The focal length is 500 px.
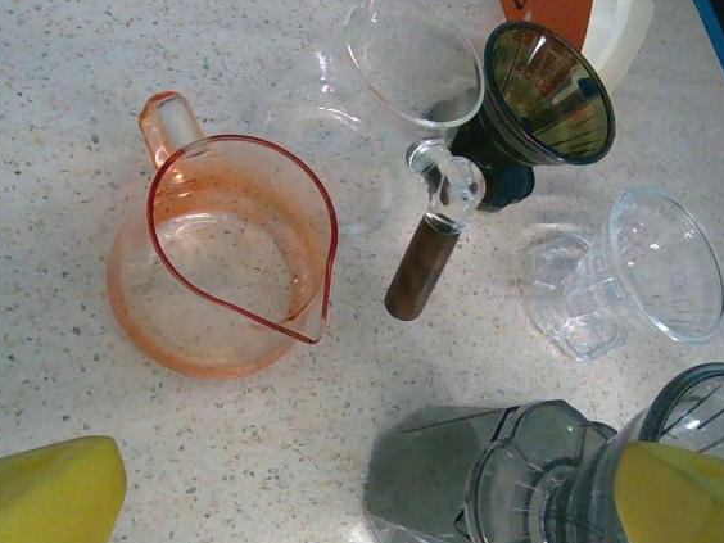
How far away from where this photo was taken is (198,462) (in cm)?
23.7

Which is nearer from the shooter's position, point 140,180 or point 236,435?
point 236,435

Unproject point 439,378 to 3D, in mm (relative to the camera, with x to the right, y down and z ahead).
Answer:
(48, 66, 310)

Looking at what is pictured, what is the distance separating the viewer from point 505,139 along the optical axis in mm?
312

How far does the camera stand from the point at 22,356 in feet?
0.727

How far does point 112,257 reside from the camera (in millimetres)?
247

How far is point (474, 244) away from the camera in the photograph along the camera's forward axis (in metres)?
0.358

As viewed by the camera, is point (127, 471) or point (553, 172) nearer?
point (127, 471)

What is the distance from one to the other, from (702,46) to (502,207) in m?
0.477

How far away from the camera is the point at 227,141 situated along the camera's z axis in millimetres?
206

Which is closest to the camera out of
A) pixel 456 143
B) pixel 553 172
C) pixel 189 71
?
pixel 189 71

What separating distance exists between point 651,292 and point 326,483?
26.6cm

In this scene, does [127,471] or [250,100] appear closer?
[127,471]

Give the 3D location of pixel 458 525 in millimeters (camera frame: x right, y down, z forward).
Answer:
(37, 97, 188)

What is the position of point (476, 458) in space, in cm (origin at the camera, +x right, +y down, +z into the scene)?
(4.5, 7.4, 19.5)

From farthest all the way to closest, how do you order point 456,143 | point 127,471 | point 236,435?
point 456,143 → point 236,435 → point 127,471

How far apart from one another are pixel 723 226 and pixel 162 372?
549mm

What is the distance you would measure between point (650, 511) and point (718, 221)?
1.771 feet

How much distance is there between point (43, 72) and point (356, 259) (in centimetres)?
20.1

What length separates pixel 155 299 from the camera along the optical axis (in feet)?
0.824

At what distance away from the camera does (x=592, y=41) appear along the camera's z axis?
38.7cm

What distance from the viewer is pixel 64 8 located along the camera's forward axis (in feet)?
0.941
